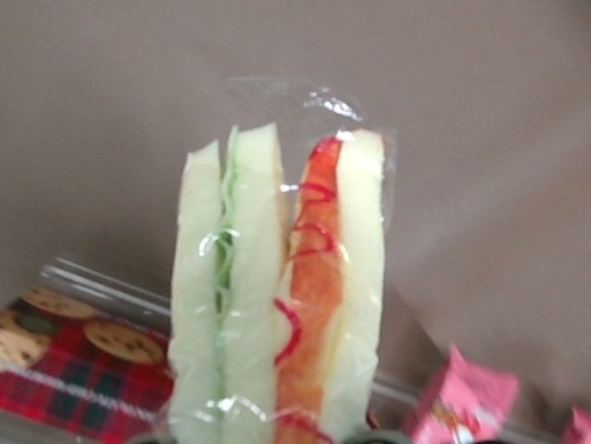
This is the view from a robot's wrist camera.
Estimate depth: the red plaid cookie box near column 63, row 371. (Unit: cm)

~32.0 cm

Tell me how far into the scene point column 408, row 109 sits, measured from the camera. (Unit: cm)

~44.8 cm

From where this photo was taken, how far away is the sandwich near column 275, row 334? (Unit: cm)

~12.6 cm

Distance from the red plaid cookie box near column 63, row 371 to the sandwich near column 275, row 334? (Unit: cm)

~23.0 cm

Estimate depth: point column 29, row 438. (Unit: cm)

~41.9 cm

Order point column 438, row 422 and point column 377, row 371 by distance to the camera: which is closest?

Point column 438, row 422

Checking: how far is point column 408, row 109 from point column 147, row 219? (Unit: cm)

~20.3 cm

